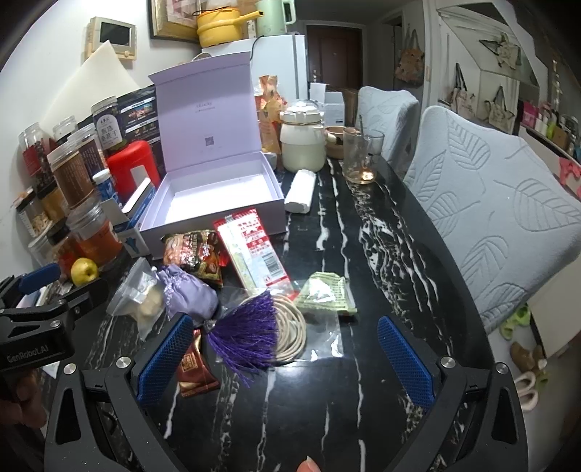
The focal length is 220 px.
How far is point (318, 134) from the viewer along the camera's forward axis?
409 mm

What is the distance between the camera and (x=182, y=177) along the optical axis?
445mm

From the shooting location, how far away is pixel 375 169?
42.2cm

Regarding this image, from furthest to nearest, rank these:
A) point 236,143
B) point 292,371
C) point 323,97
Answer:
point 323,97 → point 236,143 → point 292,371

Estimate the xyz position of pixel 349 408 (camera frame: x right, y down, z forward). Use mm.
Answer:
(58, 146, 159)

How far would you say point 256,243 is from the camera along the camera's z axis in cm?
27.3

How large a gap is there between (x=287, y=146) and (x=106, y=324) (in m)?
0.462

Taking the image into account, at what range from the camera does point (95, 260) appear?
275 millimetres

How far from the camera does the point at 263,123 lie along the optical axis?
440 millimetres

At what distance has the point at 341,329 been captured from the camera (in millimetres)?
221

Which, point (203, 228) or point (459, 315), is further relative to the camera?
point (203, 228)

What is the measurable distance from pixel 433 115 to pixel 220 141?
480mm

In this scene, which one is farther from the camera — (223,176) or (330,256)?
(223,176)

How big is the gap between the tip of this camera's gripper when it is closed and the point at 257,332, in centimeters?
8.4

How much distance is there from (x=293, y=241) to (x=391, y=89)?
320.3 centimetres

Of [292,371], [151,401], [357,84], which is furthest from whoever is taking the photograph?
[357,84]

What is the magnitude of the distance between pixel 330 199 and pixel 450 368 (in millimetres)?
373

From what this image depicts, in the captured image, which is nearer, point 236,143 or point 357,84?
point 236,143

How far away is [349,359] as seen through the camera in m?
0.195

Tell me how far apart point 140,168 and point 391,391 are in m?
0.490

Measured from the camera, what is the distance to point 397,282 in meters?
0.258

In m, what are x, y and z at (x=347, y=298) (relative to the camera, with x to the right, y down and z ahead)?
(0.069, 0.057, 0.239)

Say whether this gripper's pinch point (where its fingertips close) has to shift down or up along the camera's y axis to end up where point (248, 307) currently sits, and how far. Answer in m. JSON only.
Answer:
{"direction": "down", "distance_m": 0.022}

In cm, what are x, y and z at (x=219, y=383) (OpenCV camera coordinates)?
(-6.5, 13.2, 18.1)

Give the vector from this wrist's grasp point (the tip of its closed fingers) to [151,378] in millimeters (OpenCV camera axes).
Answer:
(-51, 12, -67)

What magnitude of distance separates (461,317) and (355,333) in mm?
148

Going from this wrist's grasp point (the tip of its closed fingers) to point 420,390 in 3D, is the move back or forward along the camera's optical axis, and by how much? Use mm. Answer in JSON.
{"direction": "back", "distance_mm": 71}
